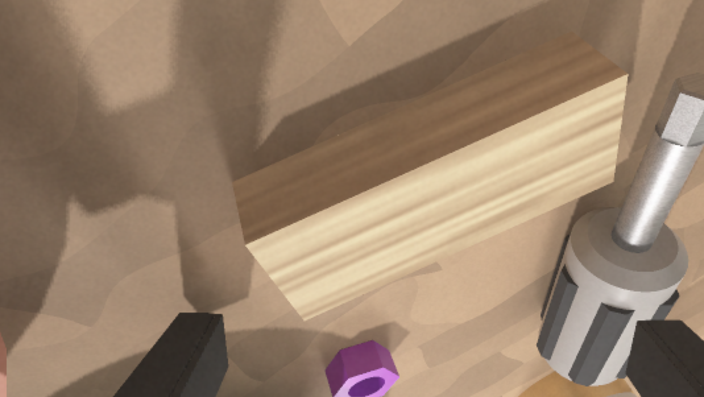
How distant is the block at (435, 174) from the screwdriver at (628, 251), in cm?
About 5.9 centimeters apart.
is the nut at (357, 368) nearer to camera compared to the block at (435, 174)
nope
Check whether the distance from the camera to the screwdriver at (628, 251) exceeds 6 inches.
nope
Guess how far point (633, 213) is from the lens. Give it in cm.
About 10.4 centimeters from the camera.
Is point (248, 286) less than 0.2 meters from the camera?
yep
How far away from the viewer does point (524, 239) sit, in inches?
That's 4.9 inches.
